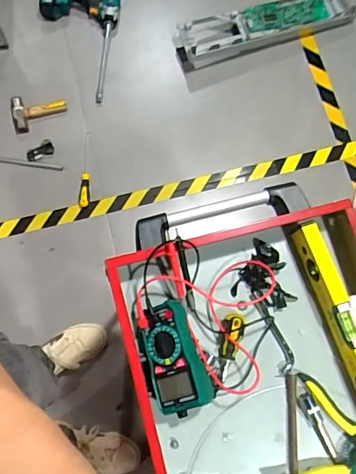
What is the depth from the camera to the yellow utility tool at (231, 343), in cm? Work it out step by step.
Edge pixels: (229, 313), (223, 382)
True size across the line of sight ~ 9.5 cm
Apparent size = sqrt((229 - 223)**2 + (382 - 313)**2) = 69 px
Focal length ~ 440 px
Depth = focal length * true size / apparent size = 440 * 9.5 / 69 = 60.6 cm
